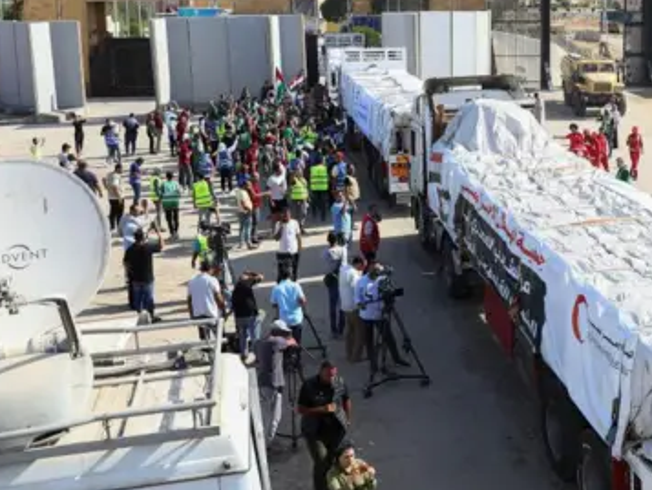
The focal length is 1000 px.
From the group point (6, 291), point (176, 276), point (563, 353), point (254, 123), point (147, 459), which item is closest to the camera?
point (147, 459)

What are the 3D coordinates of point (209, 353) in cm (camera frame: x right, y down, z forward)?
(-67, 63, 585)

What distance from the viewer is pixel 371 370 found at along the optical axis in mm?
12412

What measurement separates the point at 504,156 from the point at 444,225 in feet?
4.75

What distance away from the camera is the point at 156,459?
14.2 ft

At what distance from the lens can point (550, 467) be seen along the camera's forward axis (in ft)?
32.3

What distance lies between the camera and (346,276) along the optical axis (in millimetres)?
12742

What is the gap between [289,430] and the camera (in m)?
11.1

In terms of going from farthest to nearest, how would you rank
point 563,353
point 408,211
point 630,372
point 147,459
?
point 408,211, point 563,353, point 630,372, point 147,459

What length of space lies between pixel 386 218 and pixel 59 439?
1727 cm

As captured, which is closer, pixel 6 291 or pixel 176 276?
pixel 6 291

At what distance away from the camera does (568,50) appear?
61.8 metres

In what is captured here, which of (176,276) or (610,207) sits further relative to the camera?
(176,276)

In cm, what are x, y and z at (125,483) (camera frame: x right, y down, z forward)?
(-83, 100, 424)

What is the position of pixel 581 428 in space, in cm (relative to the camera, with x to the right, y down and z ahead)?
(232, 167, 886)

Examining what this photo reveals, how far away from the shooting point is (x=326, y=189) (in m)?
21.1

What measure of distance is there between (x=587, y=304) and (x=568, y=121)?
31623mm

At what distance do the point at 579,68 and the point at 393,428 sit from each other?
3203 centimetres

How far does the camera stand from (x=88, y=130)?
39610 mm

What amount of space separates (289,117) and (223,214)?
30.1ft

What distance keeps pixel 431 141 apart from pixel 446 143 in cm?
141

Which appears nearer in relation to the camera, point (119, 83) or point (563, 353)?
point (563, 353)

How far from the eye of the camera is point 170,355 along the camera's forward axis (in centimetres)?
594
